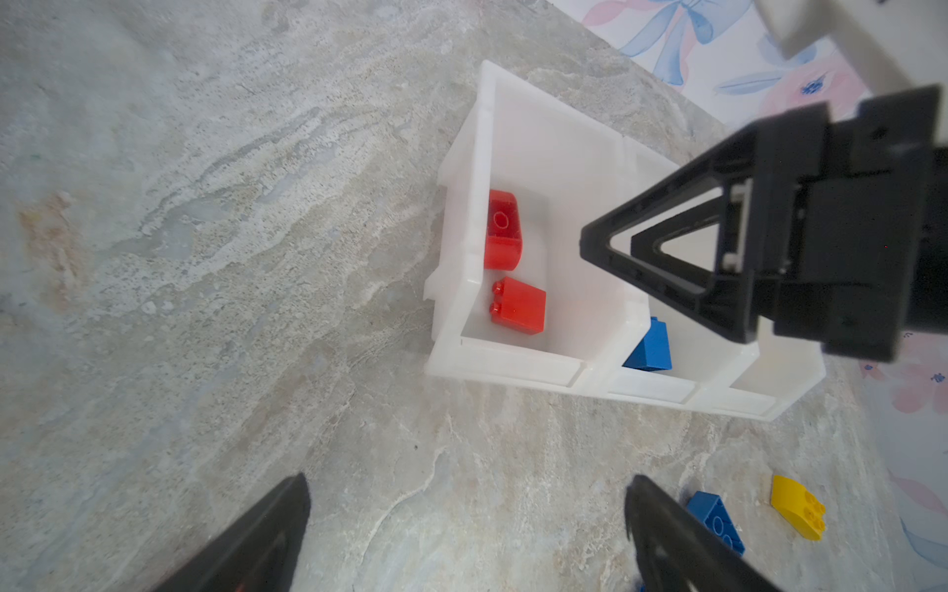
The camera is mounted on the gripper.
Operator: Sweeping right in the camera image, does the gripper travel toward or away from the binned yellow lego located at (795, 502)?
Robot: toward
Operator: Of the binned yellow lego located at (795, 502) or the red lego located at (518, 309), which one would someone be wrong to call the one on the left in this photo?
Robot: the binned yellow lego
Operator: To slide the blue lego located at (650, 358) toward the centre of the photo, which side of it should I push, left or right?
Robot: right
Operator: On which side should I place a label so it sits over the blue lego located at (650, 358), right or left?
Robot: right
